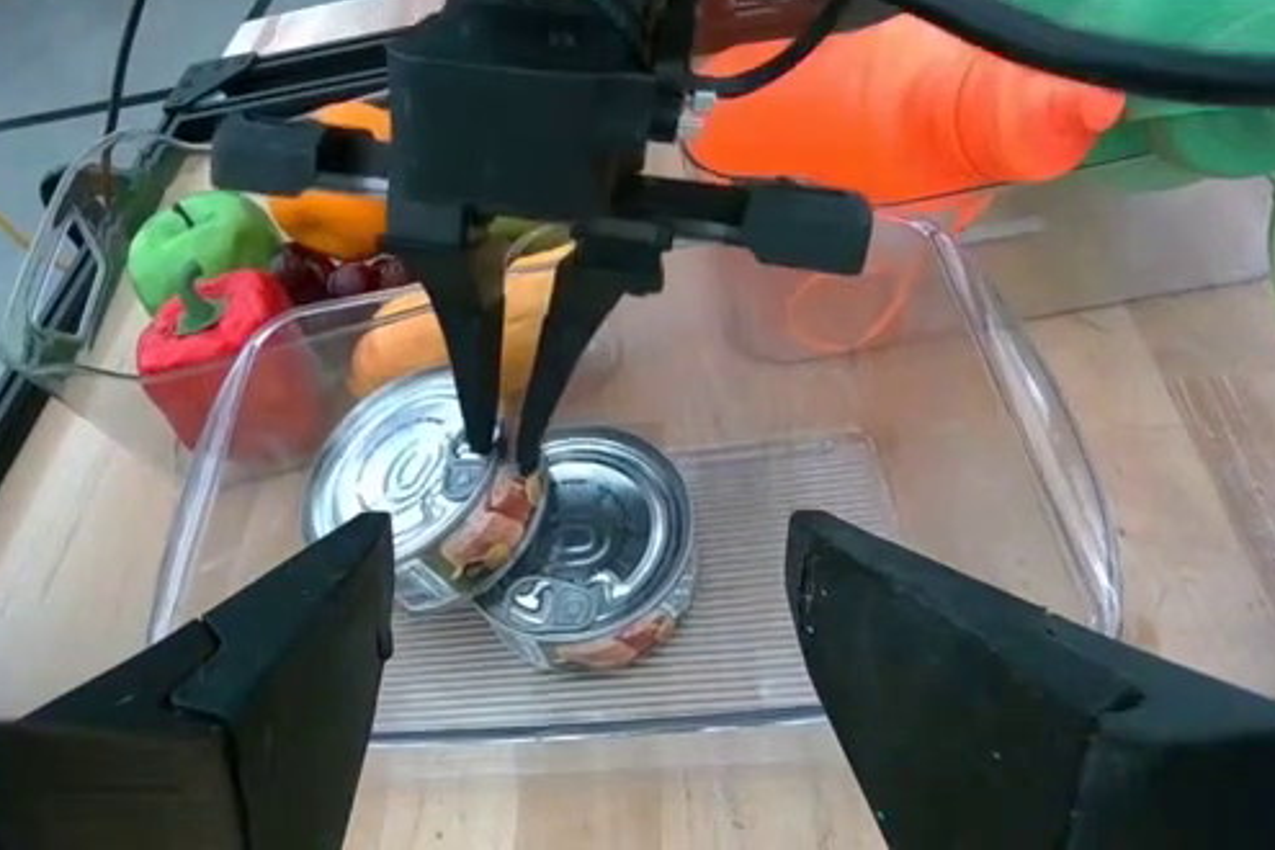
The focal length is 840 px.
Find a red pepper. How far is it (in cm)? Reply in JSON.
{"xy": [217, 310], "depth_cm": 35.2}
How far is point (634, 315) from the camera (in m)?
0.397
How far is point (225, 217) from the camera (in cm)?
39.0
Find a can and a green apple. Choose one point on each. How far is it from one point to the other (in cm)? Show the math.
Can: at (585, 606), depth ~ 27.4 cm
Green apple: at (212, 233), depth ~ 38.6 cm
Gap across the image ~ 21.8 cm
Depth gap = 38.6 - 27.4 = 11.2 cm
Straight-line distance = sqrt(gap across the image**2 + depth gap**2) = sqrt(21.8**2 + 11.2**2) = 24.5 cm
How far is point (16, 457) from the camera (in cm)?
45.4
